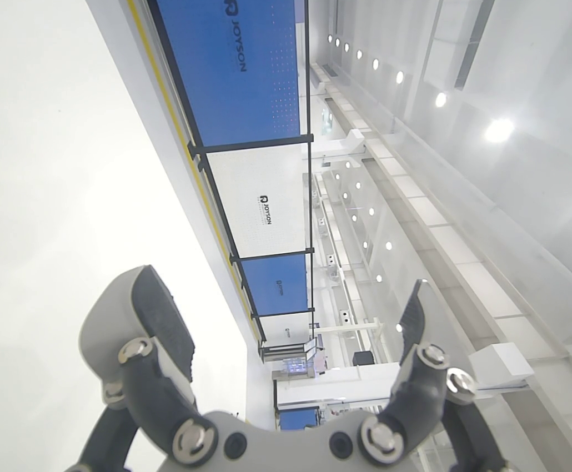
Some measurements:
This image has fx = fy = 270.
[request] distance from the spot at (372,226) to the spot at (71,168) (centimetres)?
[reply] 609.2 centimetres
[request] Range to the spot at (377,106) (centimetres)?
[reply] 566.9 centimetres
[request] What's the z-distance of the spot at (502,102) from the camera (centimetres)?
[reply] 295.9 centimetres
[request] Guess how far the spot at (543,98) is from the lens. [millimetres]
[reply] 2507 millimetres
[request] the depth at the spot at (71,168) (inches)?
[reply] 10.4 inches
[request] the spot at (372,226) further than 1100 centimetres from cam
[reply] nope
